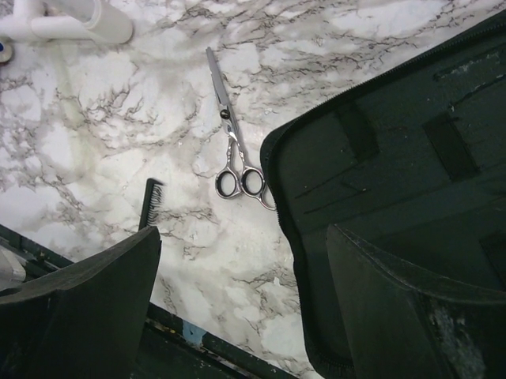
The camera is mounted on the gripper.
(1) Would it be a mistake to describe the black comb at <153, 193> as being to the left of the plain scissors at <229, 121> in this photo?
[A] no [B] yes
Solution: A
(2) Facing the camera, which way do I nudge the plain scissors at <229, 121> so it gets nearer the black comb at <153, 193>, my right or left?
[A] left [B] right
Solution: B
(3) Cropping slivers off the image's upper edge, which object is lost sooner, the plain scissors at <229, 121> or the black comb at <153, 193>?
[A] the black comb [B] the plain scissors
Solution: B
